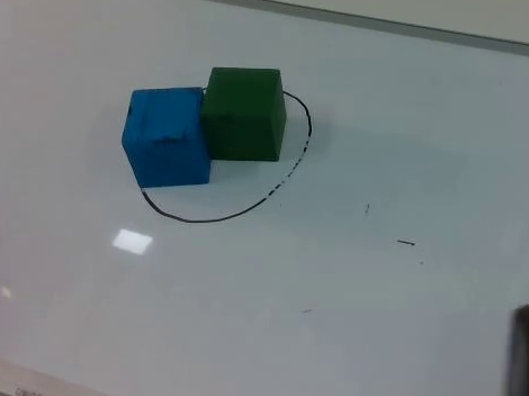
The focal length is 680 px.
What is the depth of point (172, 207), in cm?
47.8
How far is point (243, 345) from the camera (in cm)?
40.8
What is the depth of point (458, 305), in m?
0.423
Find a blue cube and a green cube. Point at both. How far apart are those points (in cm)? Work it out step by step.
Blue cube: at (164, 146), depth ≈ 45.6 cm
Green cube: at (244, 107), depth ≈ 46.7 cm
Difference in the image plane ≈ 5.8 cm
Depth difference = 46.7 - 45.6 = 1.1 cm
Straight-line distance = sqrt(difference in the image plane^2 + depth difference^2) = sqrt(5.8^2 + 1.1^2) = 5.9 cm
